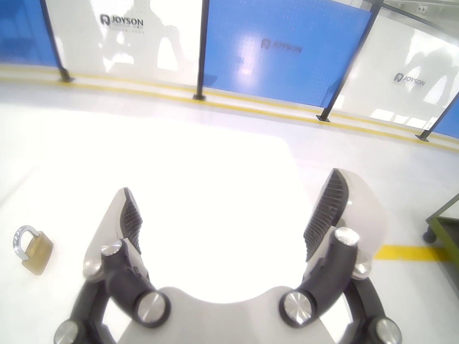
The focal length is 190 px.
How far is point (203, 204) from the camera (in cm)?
34.9
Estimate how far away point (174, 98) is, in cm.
203.6
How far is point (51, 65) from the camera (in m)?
1.914
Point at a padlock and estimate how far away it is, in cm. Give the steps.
Location: (35, 257)
Edge pixels: (22, 265), (39, 231)
Size in pixels = sqrt((39 - 22)**2 + (265 - 231)**2) = 38 px
True size ~ 4.1 cm
Distance = focal length * true size / size in pixels = 190 * 4.1 / 38 = 20.5 cm
